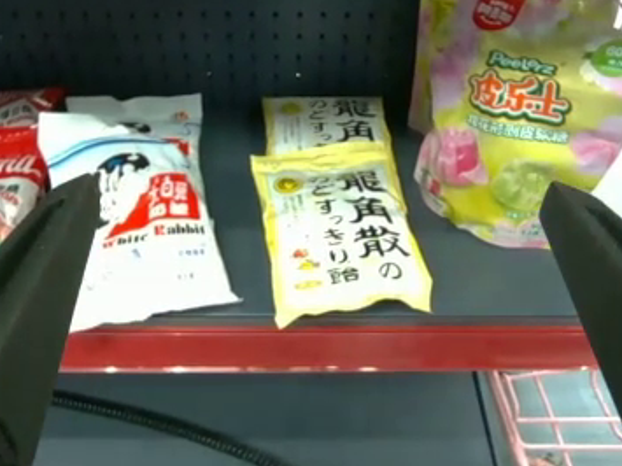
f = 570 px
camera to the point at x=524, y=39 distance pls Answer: Looking through the camera, the point at x=524, y=39 is about 443 millimeters away.
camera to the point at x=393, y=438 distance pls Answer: Looking through the camera, the point at x=393, y=438 is about 762 millimeters away.
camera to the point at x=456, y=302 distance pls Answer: Looking through the camera, the point at x=456, y=302 is about 469 millimeters away.
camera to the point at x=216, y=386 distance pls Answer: Looking through the camera, the point at x=216, y=386 is about 788 millimeters away.
